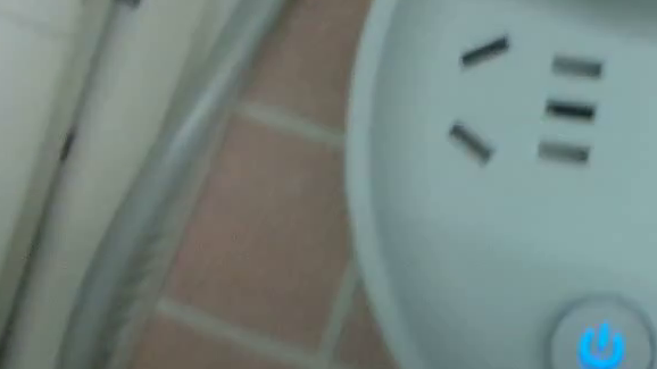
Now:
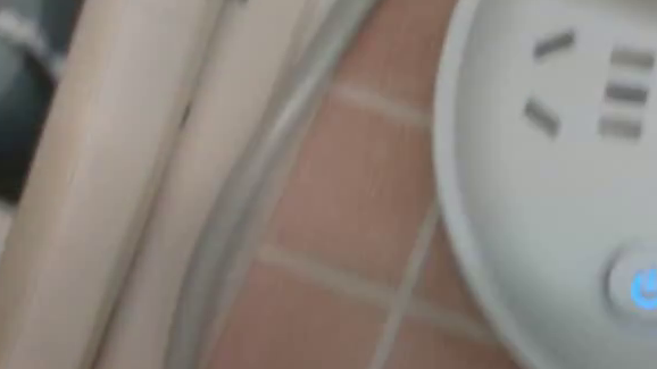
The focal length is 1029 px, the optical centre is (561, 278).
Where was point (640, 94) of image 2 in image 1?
[586, 110]
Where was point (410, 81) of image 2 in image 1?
[326, 105]
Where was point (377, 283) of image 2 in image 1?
[294, 340]
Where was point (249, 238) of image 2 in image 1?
[145, 292]
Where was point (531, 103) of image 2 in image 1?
[459, 124]
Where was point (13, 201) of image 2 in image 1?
out of view
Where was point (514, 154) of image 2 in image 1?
[437, 194]
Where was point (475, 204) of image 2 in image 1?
[394, 254]
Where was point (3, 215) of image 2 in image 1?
out of view
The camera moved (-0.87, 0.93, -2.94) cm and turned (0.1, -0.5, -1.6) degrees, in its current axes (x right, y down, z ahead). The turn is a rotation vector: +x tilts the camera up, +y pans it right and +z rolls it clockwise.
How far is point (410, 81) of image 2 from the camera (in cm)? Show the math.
Match in image 1: (326, 105)
Lens distortion: small
Corrected for the turn = (326, 105) rotated by (-0.1, 0.5, 1.6) degrees = (340, 101)
Shift in x = 340 - 410 = -70 px
Pixels from centre = 340 - 561 = -221 px
Depth = (focal length * move right - pixels from centre * move ahead) / shift = (1029 * (-0.87) - (-221) * (-2.94)) / (-70) = (-895.23 - 649.74) / (-70) = -1544.97 / (-70) = 22.1 cm
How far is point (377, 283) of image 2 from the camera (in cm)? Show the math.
Match in image 1: (294, 340)
Lens distortion: small
Corrected for the turn = (294, 340) rotated by (-0.1, 0.5, 1.6) degrees = (302, 334)
Shift in x = 302 - 377 = -75 px
Pixels from centre = 302 - 561 = -259 px
Depth = (focal length * move right - pixels from centre * move ahead) / shift = (1029 * (-0.87) - (-259) * (-2.94)) / (-75) = (-895.23 - 761.46) / (-75) = -1656.69 / (-75) = 22.1 cm
